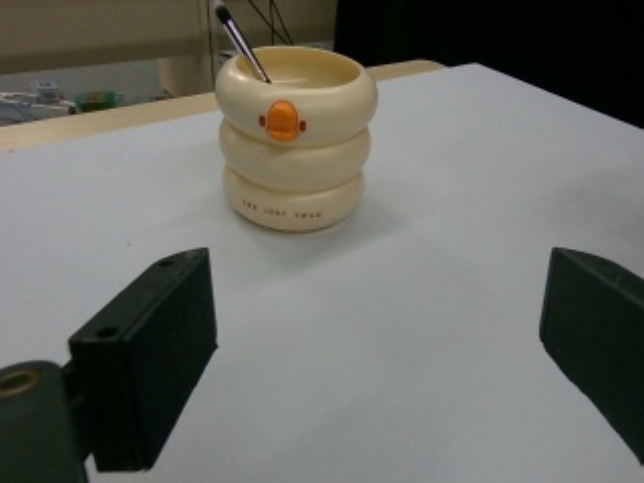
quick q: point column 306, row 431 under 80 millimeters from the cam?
No.
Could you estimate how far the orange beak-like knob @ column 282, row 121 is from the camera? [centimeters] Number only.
24.0
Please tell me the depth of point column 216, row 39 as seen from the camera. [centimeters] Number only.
161.3
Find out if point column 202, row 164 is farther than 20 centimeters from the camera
Yes.
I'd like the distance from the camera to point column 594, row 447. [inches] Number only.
7.7
